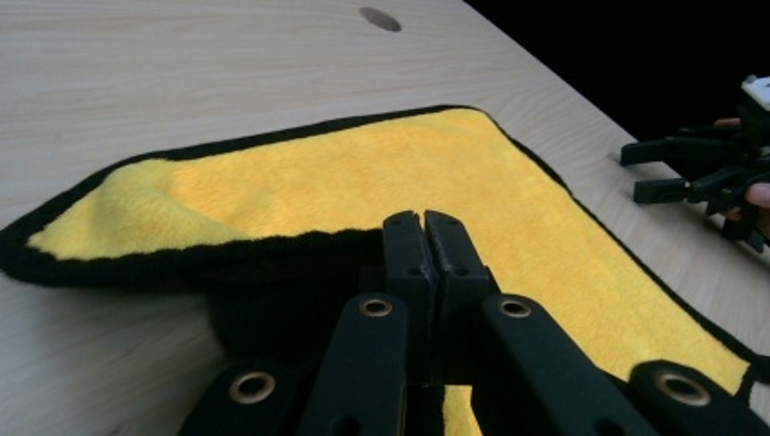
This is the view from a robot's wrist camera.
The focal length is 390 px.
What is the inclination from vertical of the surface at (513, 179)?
about 87 degrees
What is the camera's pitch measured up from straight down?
about 48 degrees
